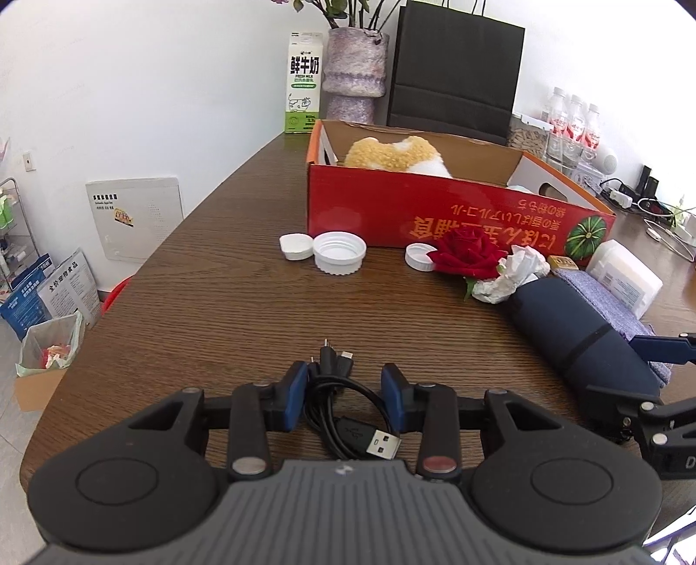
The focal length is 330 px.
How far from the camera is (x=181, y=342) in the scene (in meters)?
0.183

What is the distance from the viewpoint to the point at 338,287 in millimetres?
236

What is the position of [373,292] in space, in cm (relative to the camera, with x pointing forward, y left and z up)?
(23.4, -2.0, -0.1)

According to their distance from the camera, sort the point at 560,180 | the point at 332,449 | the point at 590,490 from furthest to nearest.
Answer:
1. the point at 560,180
2. the point at 332,449
3. the point at 590,490

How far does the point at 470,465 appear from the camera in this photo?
13.4 centimetres

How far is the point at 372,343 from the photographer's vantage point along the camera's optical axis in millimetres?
197

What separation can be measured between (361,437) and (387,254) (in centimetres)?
17.4

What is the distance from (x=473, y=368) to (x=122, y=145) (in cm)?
107.1

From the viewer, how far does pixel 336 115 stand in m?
0.612

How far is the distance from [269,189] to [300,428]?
0.306 metres

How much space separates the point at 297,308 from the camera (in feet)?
0.710

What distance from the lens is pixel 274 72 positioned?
0.635m

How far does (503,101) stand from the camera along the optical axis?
0.532 metres

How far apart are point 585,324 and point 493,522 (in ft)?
0.650

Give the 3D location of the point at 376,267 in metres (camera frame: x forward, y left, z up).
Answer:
(0.258, -0.025, 0.019)

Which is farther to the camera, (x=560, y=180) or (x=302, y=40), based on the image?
(x=302, y=40)

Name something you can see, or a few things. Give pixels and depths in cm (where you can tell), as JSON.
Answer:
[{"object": "wooden table", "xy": [217, 304], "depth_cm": 21.2}, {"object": "yellow-and-white plush toy", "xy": [393, 154], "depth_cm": 31.0}, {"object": "small white cap", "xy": [297, 246], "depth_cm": 25.3}, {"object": "red cardboard box", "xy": [435, 213], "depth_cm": 25.7}, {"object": "coiled black USB cable", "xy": [343, 409]}]

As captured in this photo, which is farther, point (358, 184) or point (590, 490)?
point (358, 184)
